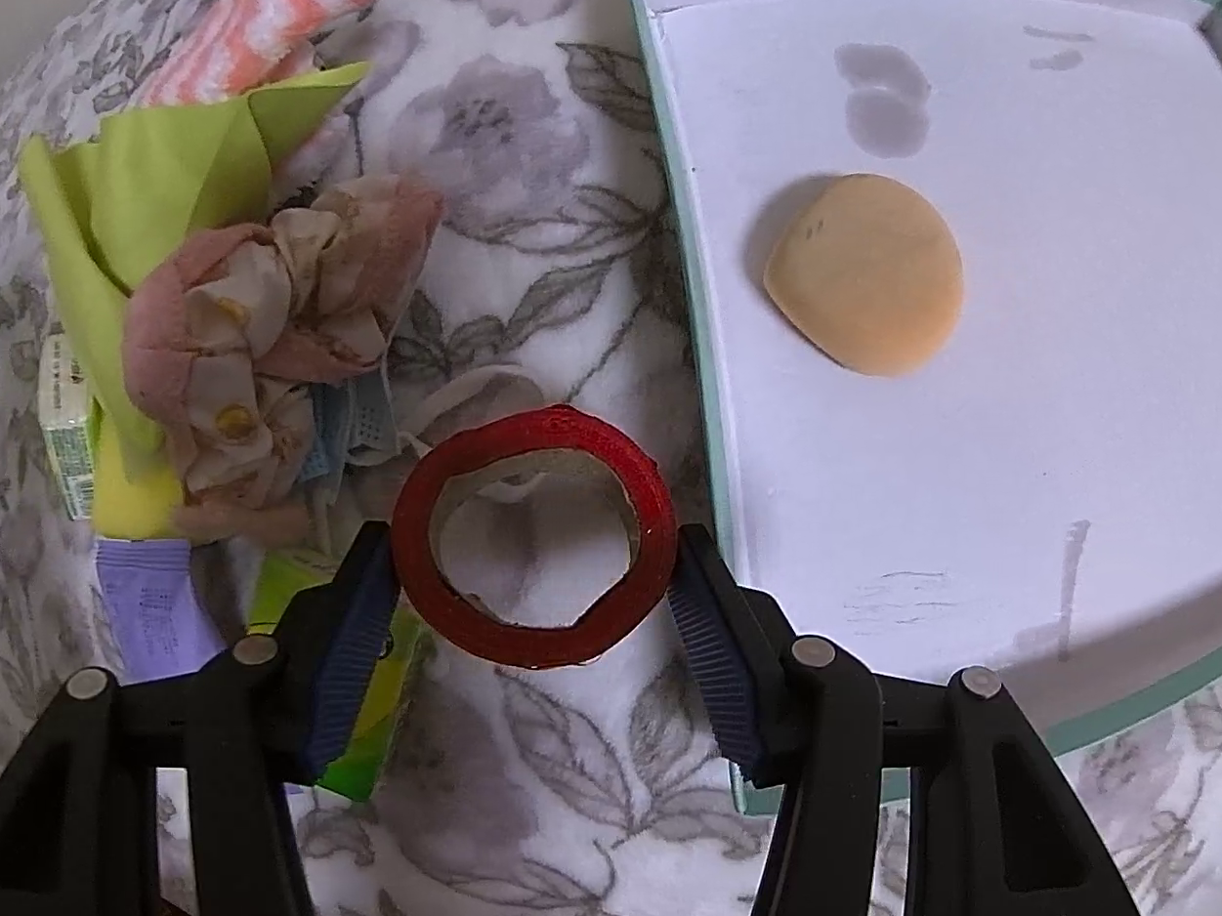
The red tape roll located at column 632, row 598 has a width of 55 mm.
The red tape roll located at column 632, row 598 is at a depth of 106 mm.
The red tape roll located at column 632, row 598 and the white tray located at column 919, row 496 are 76 mm apart.
